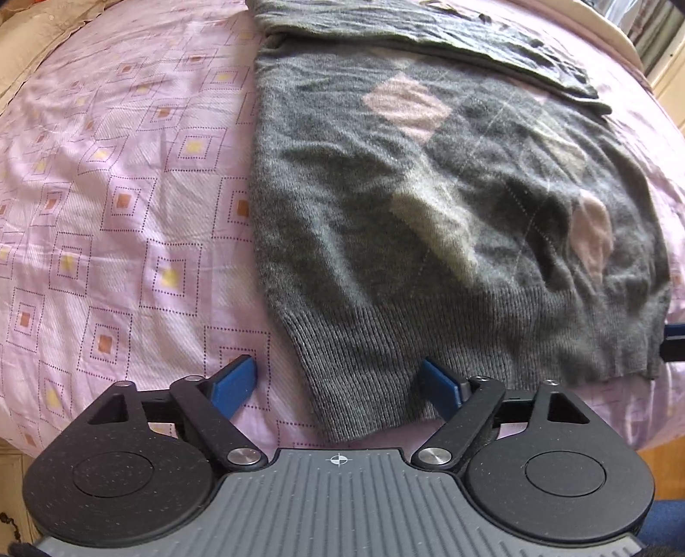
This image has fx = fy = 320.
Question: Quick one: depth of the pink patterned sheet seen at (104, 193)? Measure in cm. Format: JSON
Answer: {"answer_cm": 16.0}

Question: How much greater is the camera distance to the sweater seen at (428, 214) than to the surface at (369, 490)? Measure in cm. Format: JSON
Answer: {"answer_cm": 11.0}

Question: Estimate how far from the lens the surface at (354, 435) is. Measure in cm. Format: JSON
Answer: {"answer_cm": 13.3}

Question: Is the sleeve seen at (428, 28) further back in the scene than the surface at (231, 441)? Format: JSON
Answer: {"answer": true}

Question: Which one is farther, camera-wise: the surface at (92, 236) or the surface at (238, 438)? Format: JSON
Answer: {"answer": "surface at (92, 236)"}

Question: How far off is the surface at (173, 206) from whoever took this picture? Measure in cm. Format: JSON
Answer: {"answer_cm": 16.3}

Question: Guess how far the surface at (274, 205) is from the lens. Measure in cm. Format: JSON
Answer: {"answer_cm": 16.2}

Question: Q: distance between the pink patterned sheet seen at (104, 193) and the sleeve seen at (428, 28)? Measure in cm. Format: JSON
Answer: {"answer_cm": 33.2}

